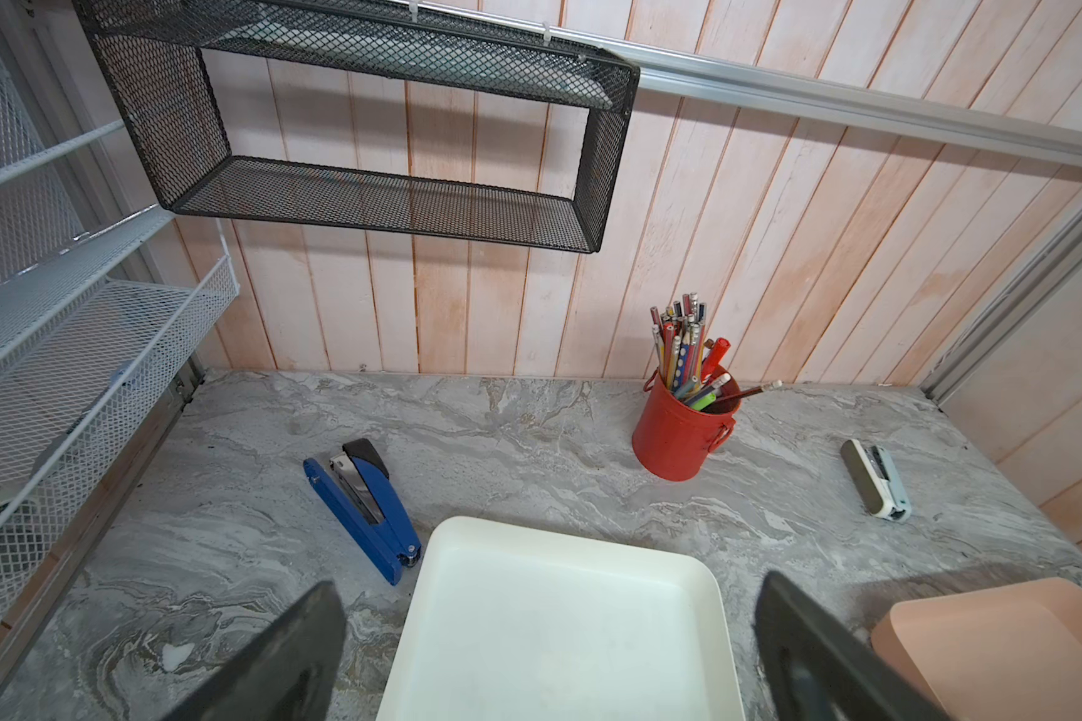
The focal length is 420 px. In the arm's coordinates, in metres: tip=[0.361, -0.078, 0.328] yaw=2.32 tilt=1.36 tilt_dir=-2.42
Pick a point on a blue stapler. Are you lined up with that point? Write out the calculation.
Blue stapler: at (362, 505)
Going straight down, the gripper lands: below the image
Offset right in the image ≈ -0.141 m
Offset up in the image ≈ 0.189 m
Image right, in the arm's axes = (cos(yaw), sin(yaw)) = (cos(2.32), sin(2.32)) = (-0.681, 0.732)
Image up, in the arm's axes = (-sin(yaw), cos(yaw)) = (-0.732, -0.681)
Move = offset right × image right + offset up × image up = -0.141 × (-0.681, 0.732) + 0.189 × (-0.732, -0.681) = (-0.042, -0.232) m
New position = tip + move = (0.361, -0.078) + (-0.042, -0.232) = (0.319, -0.310) m
Length of the move = √((-0.042)² + (-0.232)²) = 0.236 m
Lined up (within 0.02 m)? 0.236 ≥ 0.02, so no
